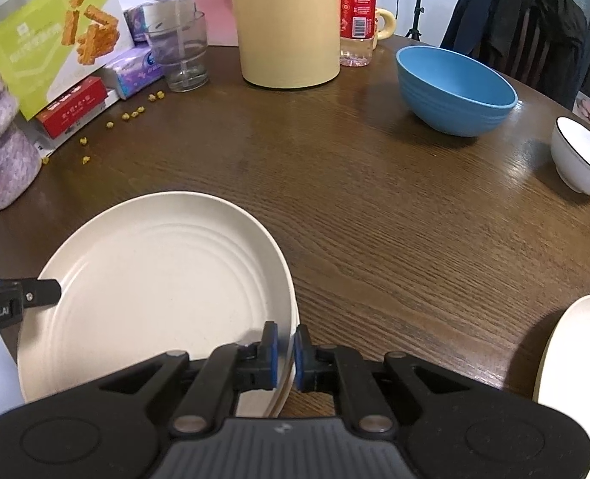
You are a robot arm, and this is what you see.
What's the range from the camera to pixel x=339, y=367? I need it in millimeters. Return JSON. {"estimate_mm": 83}
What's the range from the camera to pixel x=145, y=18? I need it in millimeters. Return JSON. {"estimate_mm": 352}
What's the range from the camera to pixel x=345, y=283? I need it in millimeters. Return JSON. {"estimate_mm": 230}
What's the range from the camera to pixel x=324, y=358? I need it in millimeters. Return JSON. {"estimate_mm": 98}
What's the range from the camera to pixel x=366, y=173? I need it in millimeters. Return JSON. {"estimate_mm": 294}
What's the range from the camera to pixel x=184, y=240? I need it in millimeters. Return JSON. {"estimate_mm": 198}
